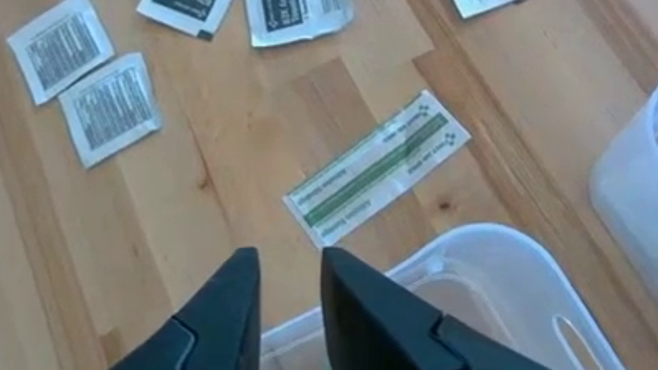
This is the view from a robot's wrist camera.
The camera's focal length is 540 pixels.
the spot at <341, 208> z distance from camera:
27 centimetres
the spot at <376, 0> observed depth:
29 centimetres
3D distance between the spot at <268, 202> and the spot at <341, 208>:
4 centimetres
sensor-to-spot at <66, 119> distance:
29 centimetres
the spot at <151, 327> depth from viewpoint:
26 centimetres
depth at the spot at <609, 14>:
28 centimetres
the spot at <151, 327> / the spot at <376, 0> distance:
21 centimetres
